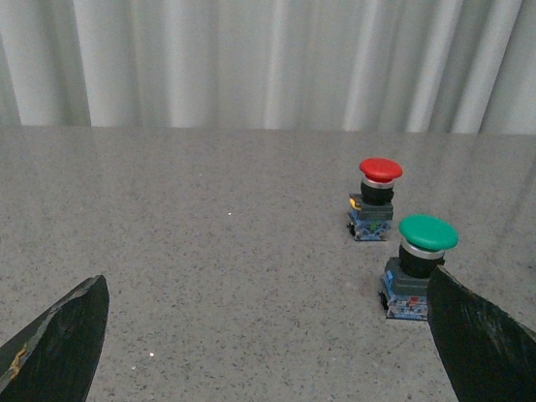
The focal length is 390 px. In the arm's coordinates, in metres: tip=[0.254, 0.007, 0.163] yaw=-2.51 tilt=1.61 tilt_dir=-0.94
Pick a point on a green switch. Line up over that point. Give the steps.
Green switch: at (426, 236)
Going straight down, the gripper lands: below the image
Offset right in the image ≈ 0.130 m
Offset up in the image ≈ 0.139 m
Image right, in the arm's axes = (cos(yaw), sin(yaw)) = (cos(-2.51), sin(-2.51)) = (-0.807, -0.590)
Image up, in the arm's axes = (-sin(yaw), cos(yaw)) = (0.590, -0.807)
Move = offset right * image right + offset up * image up = 0.130 * (-0.807, -0.590) + 0.139 * (0.590, -0.807) = (-0.023, -0.189) m
New position = tip + move = (0.254, 0.007) + (-0.023, -0.189) = (0.231, -0.182) m
Length of the move = sqrt((-0.023)^2 + (-0.189)^2) = 0.190 m
Already lined up (within 0.02 m)? 0.190 >= 0.02, so no
